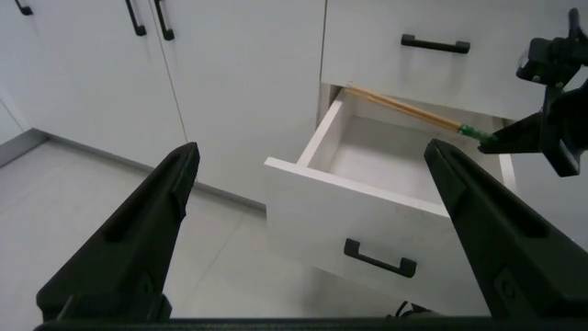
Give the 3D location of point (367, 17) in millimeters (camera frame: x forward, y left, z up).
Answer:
(501, -122, 256)

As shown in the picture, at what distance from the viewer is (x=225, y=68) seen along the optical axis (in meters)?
0.67

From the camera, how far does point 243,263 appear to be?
876 mm

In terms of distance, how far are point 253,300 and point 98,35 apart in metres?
0.78

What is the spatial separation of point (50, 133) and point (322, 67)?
111.9 centimetres

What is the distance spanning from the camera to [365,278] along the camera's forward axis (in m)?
0.49

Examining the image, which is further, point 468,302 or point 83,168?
point 83,168

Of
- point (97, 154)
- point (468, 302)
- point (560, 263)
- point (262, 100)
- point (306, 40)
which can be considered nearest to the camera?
point (560, 263)

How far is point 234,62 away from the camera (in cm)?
64.6

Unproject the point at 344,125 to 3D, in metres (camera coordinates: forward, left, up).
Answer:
(0.719, -0.120, 0.106)

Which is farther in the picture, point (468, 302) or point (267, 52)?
point (267, 52)

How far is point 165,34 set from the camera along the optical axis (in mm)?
646

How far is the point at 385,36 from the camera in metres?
0.51

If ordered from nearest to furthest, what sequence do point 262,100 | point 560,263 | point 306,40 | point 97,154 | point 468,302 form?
point 560,263
point 468,302
point 306,40
point 262,100
point 97,154

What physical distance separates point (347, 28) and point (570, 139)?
0.36m

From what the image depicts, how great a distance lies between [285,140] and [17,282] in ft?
2.74

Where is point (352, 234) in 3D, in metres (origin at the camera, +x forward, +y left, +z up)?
(0.437, -0.085, -0.094)

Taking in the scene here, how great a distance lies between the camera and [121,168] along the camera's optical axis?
111.7 centimetres

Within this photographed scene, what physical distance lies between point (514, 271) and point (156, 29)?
0.77m

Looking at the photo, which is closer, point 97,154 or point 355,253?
point 355,253

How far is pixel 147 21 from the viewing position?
66.5cm

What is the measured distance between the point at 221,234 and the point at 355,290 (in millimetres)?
428

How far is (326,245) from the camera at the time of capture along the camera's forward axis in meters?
0.48
